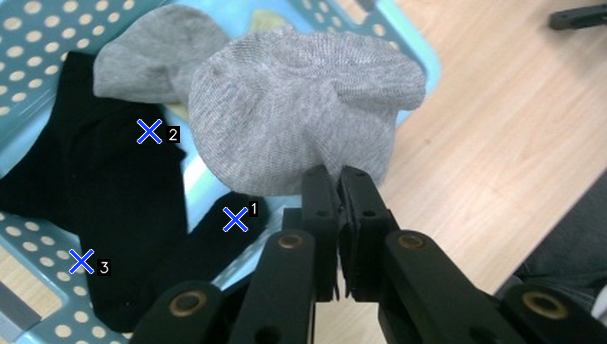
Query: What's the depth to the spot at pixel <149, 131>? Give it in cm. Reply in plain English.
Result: About 24.4 centimeters.
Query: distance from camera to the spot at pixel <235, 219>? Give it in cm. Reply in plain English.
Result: 25.6 centimeters.
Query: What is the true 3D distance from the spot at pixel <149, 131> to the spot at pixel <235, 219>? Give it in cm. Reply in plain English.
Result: approx 9.8 centimeters
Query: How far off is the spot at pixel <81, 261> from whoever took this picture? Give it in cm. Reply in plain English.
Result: Roughly 24.0 centimeters from the viewpoint.
